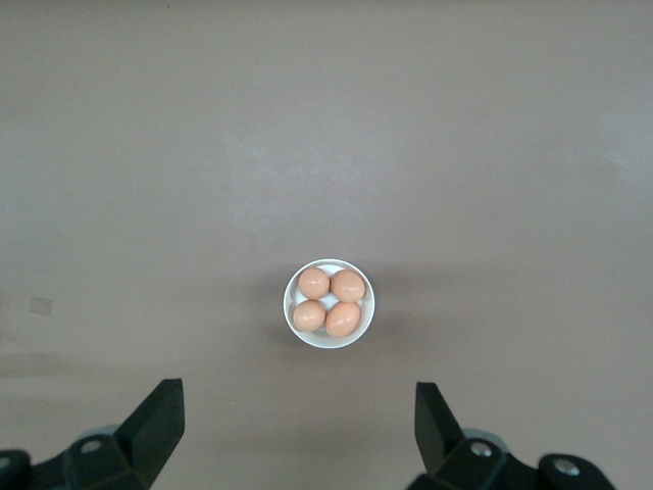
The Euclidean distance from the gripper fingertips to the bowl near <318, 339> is thirty-seven centimetres.
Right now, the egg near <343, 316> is thirty-six centimetres from the gripper tips.
